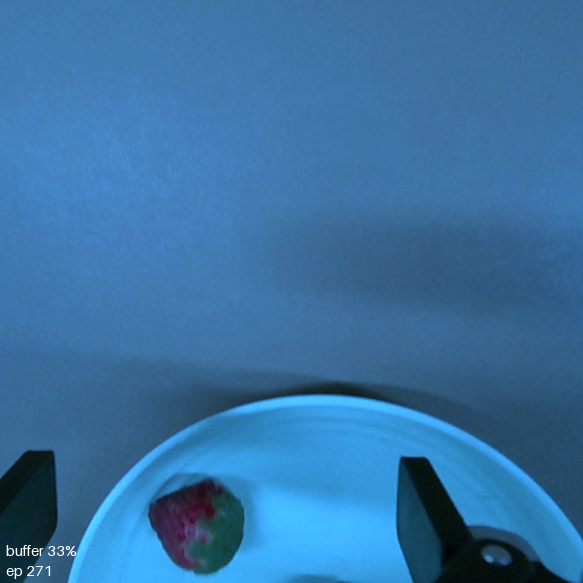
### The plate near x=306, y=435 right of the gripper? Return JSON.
{"answer": true}

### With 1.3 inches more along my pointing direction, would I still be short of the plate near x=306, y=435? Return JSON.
{"answer": true}

